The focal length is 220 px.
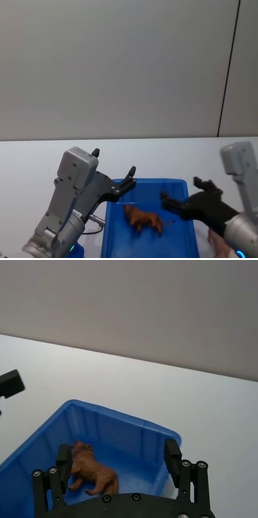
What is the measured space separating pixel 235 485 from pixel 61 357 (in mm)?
487

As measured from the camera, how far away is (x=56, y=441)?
1.051 feet

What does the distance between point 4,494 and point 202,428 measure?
0.312 meters

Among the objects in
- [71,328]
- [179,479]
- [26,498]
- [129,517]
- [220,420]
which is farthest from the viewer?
[71,328]

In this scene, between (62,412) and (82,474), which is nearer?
(82,474)

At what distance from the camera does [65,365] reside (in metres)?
0.559

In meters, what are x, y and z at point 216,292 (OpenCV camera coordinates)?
(0.165, -0.182, 0.432)

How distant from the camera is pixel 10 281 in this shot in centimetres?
59.6

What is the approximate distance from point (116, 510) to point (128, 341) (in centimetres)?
49.5

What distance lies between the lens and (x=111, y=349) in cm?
60.2

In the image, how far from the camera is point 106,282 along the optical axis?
49.8 centimetres

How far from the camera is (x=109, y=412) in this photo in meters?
0.318

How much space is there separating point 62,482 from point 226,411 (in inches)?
14.09

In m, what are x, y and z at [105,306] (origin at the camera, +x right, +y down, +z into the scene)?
(-0.056, -0.200, 0.533)

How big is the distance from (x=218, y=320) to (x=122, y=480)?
0.359m

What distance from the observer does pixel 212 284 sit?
1.399ft

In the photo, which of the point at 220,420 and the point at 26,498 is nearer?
the point at 26,498

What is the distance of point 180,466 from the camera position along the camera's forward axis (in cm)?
15.2

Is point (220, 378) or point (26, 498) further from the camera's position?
point (220, 378)

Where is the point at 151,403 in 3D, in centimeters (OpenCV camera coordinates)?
(4.2, 2.8, 44.2)

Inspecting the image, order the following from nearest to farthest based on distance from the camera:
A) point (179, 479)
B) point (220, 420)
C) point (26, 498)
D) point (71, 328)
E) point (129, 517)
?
point (129, 517) < point (179, 479) < point (26, 498) < point (220, 420) < point (71, 328)

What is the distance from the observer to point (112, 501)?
0.110 meters

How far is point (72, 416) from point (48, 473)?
0.676ft
